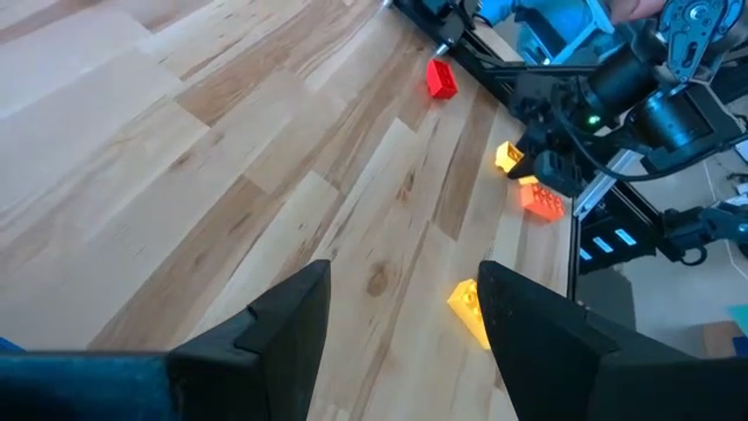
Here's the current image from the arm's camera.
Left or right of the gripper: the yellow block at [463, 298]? Right
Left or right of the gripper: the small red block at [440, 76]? Right
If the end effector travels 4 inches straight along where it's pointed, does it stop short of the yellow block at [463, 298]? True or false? True
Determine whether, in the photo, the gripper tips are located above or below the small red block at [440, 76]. Below
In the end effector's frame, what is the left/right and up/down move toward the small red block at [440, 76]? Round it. 7 centimetres right, 6 centimetres up
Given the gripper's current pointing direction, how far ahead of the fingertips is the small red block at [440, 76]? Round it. Roughly 44 centimetres
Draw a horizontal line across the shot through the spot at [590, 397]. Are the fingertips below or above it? Above
